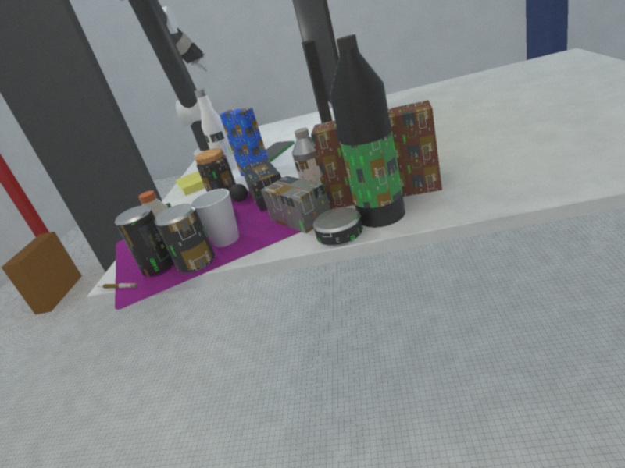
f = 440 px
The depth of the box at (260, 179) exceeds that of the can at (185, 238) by 17 cm.
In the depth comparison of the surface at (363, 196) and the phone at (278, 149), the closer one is the surface at (363, 196).
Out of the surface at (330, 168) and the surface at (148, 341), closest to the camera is the surface at (330, 168).
